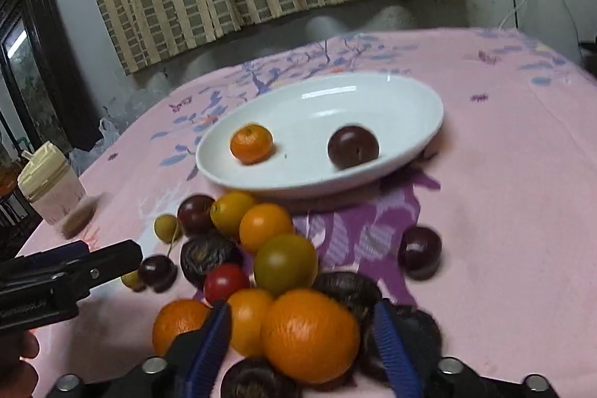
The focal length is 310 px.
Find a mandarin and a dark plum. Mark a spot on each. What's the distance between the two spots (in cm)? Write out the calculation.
Mandarin: at (251, 142), depth ≈ 29.5 cm
Dark plum: at (352, 146), depth ≈ 22.9 cm
Offset across the image ≈ 9.1 cm
Depth offset = 29.5 - 22.9 = 6.6 cm
Total distance = sqrt(offset across the image^2 + depth offset^2) = sqrt(9.1^2 + 6.6^2) = 11.2 cm
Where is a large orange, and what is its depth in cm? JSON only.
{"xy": [310, 334], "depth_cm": 12.2}
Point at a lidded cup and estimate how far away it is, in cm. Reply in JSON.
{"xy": [50, 187], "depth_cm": 30.0}
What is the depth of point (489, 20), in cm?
80.1
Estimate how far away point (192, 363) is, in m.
0.077
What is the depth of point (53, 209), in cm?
31.2
